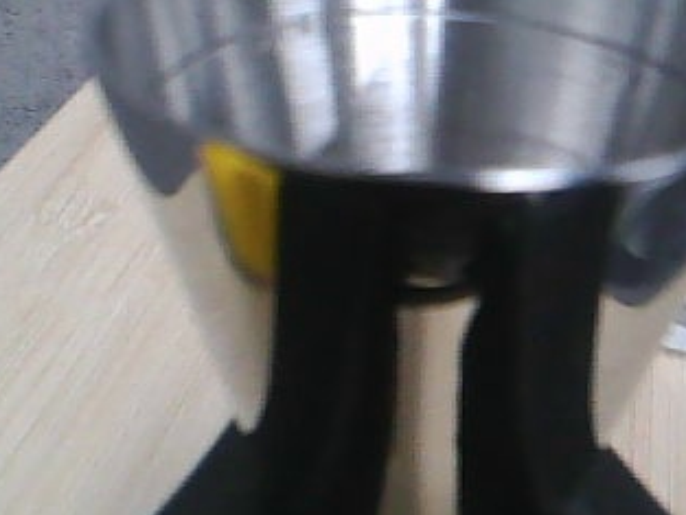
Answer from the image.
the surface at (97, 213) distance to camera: 11.7 in
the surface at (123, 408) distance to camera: 9.8 in
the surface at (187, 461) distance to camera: 9.4 in
